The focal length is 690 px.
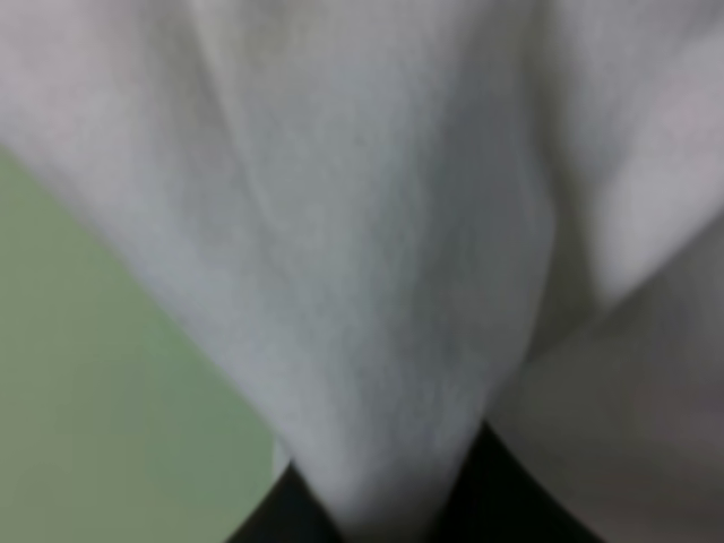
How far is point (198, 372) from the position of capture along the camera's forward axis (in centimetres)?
25.1

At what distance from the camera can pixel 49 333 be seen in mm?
250

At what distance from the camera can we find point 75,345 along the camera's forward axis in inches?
9.80

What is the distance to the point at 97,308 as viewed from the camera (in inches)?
9.80

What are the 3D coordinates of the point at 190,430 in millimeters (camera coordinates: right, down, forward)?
(-62, 59, 251)

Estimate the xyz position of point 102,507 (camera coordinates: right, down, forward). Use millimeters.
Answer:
(-94, 87, 251)

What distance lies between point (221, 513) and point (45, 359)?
0.277 ft

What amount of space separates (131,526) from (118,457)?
0.026 meters

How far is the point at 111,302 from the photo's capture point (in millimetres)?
249

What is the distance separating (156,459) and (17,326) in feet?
0.229

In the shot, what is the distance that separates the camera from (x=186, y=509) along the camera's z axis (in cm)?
25.3

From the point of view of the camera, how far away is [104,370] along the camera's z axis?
0.249 m

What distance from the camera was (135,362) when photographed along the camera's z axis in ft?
0.818

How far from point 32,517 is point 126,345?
0.071 meters

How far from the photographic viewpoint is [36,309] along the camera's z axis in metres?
0.250

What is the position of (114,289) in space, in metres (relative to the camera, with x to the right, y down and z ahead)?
(-0.089, 0.008, 0.250)

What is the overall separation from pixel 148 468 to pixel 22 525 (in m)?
0.051
